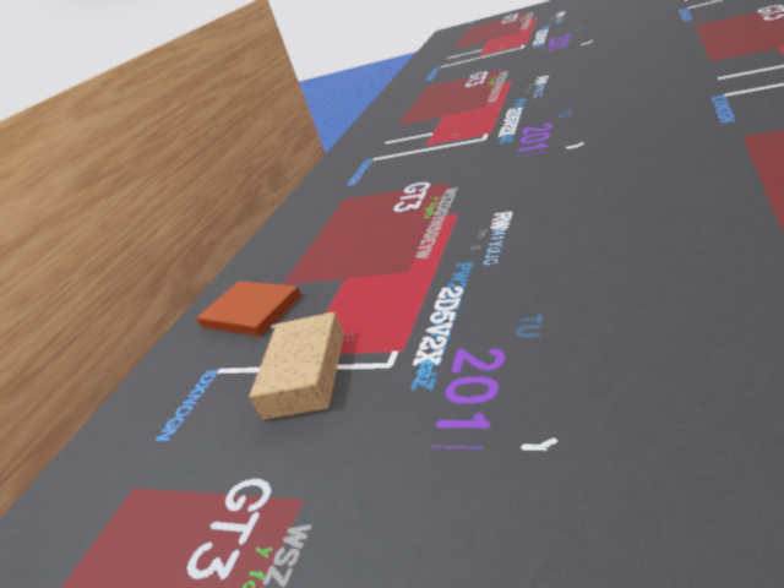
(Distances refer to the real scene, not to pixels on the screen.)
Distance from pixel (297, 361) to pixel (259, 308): 10.6 centimeters
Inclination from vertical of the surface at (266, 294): 90 deg
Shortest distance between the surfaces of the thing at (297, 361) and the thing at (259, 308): 3.1 centimeters
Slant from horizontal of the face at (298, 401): 90 deg
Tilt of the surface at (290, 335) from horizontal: 0 deg
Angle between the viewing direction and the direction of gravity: 59 deg
